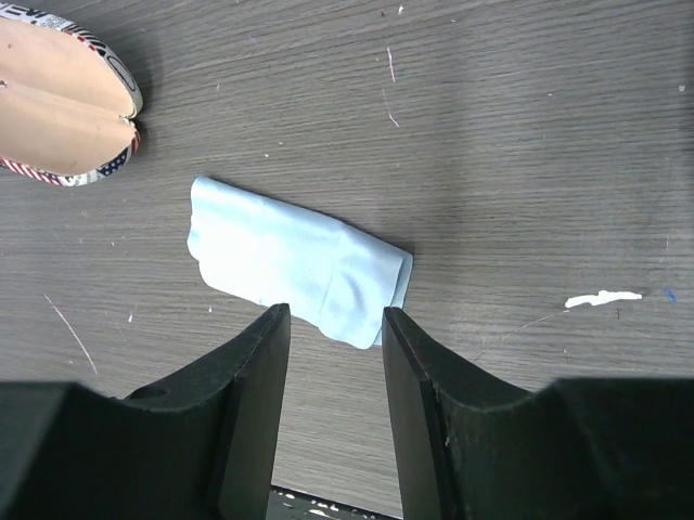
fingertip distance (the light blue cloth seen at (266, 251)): 12 cm
